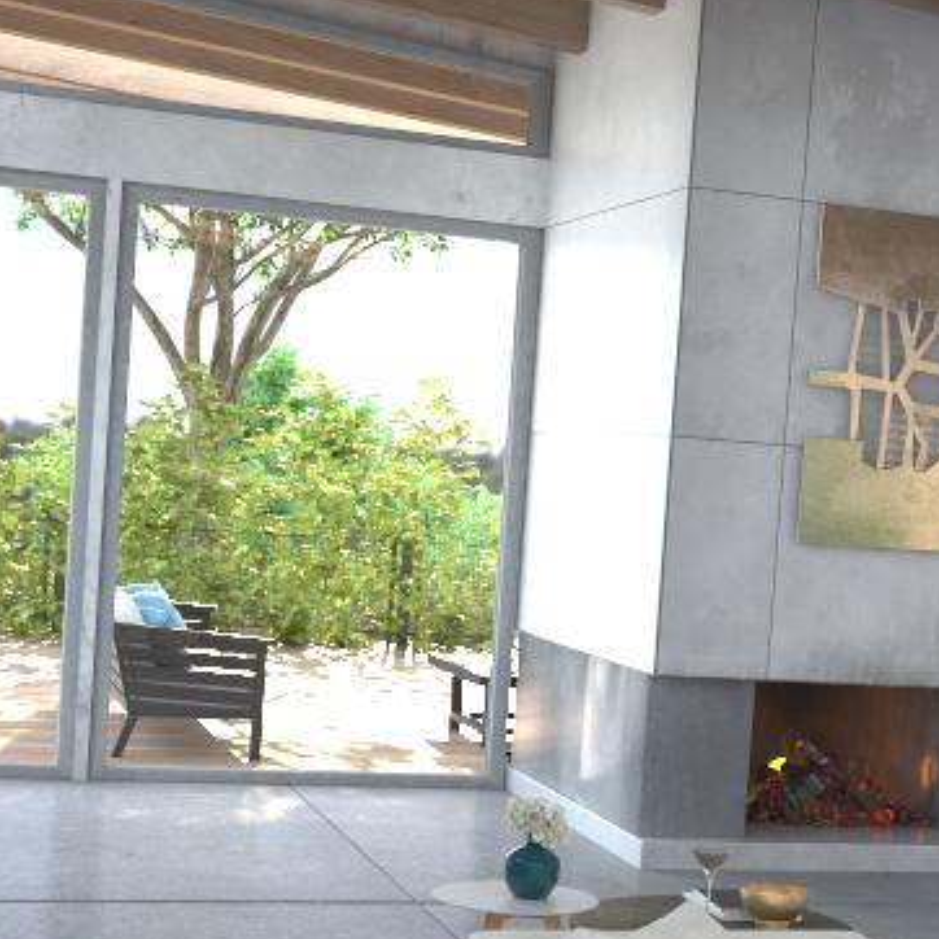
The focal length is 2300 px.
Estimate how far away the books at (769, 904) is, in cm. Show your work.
Endpoints: (682, 898), (807, 896)
True span ≈ 32.6 cm
Span in the image = √((807 − 682)² + (898 − 896)²) = 125 px
Distance = focal length × true span ÷ span in the image = 2300 × 32.6 ÷ 125 = 599.8 cm
